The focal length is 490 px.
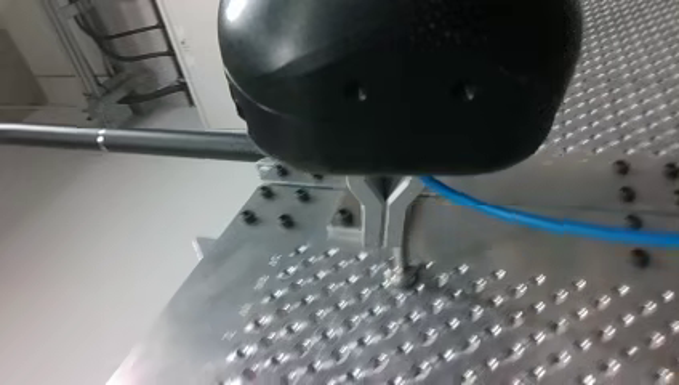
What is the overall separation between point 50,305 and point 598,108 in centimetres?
144.5

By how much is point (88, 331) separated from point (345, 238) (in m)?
1.195

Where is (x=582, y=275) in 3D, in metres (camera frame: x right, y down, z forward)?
(0.127, 0.038, 0.261)

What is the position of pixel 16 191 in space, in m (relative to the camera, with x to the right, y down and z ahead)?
(-1.272, -0.045, 1.900)

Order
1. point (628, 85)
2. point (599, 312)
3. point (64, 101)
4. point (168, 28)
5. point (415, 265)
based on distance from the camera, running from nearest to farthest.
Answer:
point (599, 312), point (415, 265), point (628, 85), point (168, 28), point (64, 101)

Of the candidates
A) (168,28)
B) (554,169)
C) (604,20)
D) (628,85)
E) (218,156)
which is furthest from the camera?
(168,28)

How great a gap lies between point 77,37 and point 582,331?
6.915 feet

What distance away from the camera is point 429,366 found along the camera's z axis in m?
0.229

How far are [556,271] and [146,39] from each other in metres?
2.048

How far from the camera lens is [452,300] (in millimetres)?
259

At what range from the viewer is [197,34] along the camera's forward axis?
65.13 inches

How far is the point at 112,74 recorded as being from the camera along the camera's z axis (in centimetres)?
204.0

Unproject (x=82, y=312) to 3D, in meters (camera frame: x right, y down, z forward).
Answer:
(-0.705, 0.293, 1.321)

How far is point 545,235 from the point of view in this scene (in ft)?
0.953

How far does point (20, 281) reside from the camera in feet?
4.785

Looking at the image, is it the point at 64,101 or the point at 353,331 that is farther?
the point at 64,101

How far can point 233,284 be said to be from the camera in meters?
0.292

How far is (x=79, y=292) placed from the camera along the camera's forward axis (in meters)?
1.384

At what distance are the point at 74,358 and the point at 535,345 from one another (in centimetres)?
126.4

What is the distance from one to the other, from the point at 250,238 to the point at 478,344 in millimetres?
162

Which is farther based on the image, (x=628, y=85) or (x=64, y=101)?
(x=64, y=101)

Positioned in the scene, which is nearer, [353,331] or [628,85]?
[353,331]

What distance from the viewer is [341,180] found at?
1.210ft
